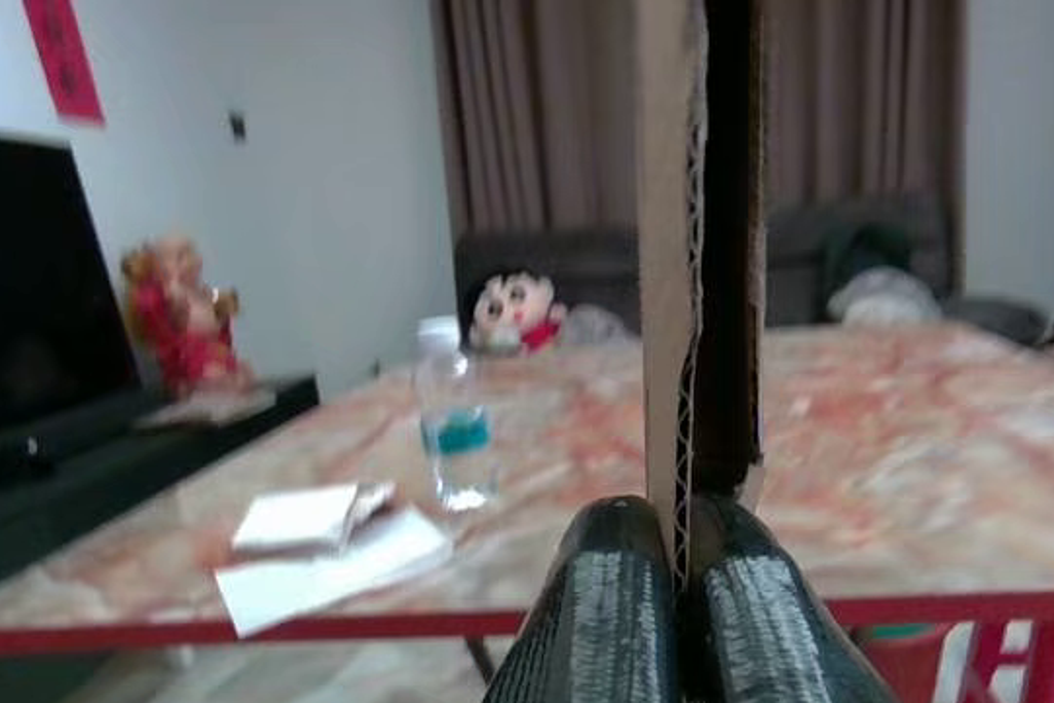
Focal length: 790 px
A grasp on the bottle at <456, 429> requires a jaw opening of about 4.6cm.
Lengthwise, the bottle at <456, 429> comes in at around 13.7cm.
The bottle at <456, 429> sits 55.0cm from the camera.
